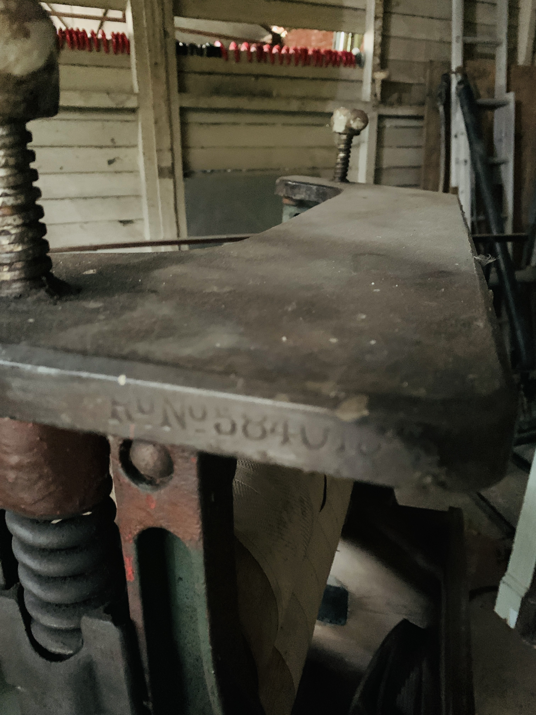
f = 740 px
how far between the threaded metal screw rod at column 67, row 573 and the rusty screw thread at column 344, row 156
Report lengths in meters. 0.619 m
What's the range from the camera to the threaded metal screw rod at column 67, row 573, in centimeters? I'd say 46.3 cm.
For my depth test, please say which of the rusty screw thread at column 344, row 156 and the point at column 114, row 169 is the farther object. Farther: the point at column 114, row 169
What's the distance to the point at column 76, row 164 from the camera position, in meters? Its depth is about 1.287 m.
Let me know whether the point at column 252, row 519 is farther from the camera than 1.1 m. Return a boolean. false
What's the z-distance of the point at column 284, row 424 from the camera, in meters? 0.384 m, roughly.
